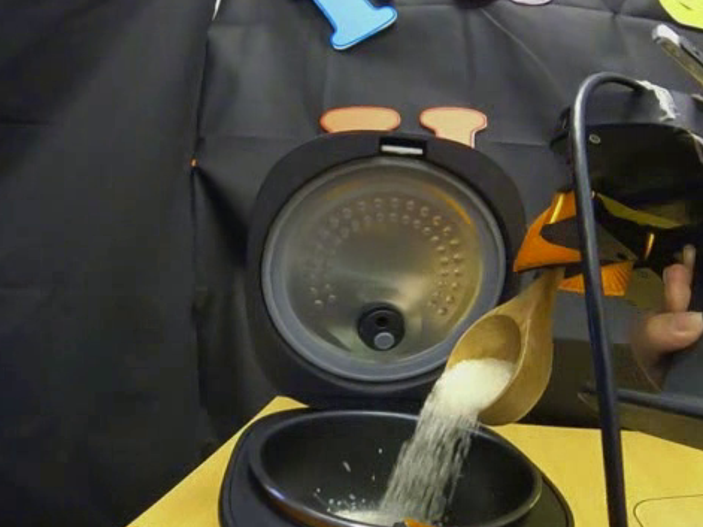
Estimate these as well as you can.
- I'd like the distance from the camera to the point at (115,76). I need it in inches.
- The camera is 31.5 in from the point at (115,76).
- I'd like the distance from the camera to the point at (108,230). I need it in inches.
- The camera is 31.5 in from the point at (108,230).
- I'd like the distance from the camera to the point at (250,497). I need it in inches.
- The camera is 8.6 in from the point at (250,497).
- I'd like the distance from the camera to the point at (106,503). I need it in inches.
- The camera is 29.9 in from the point at (106,503).
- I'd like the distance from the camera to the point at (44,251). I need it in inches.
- The camera is 28.0 in from the point at (44,251).
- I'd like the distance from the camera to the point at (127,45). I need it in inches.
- The camera is 31.9 in from the point at (127,45).
